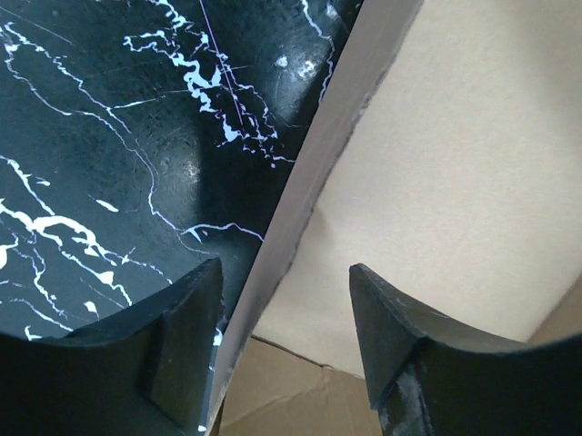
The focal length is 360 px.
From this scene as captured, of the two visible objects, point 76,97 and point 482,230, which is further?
point 482,230

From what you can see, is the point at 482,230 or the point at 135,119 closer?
the point at 135,119

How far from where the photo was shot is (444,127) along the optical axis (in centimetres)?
16.1

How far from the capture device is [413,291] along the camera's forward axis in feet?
0.65

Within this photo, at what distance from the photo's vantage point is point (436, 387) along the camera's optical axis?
61mm

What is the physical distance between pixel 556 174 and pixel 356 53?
0.400 ft

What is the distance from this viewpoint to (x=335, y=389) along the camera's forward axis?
198 mm

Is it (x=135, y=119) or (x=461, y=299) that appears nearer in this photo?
(x=135, y=119)

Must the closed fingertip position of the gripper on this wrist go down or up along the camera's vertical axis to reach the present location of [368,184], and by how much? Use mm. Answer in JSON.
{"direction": "up", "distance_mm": 37}

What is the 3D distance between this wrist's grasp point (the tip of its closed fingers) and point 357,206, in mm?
49

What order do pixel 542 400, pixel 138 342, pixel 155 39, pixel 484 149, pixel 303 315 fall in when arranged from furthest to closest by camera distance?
pixel 303 315 → pixel 484 149 → pixel 155 39 → pixel 138 342 → pixel 542 400

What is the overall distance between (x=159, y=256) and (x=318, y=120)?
0.10 m

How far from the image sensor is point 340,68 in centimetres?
14.5

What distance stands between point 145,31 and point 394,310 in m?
0.14

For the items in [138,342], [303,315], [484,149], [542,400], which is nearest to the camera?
[542,400]

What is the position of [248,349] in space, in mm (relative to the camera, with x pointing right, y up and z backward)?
(-23, -68, -188)

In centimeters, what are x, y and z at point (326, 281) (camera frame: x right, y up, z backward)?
(1.8, -3.2, -18.8)

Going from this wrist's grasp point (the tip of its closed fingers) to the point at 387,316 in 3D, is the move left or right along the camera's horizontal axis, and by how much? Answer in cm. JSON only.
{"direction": "right", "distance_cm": 2.6}

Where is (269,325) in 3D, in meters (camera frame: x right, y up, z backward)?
(-0.013, -0.058, -0.197)

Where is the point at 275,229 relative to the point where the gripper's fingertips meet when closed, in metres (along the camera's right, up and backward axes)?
(-0.006, 0.016, -0.017)

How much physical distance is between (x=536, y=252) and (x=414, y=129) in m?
0.10

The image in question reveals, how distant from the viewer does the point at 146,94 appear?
14.6 centimetres

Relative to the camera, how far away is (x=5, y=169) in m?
0.15

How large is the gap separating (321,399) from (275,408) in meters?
0.03

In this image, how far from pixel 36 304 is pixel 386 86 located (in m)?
0.20

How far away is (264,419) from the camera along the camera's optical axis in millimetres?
161

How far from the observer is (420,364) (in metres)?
0.07
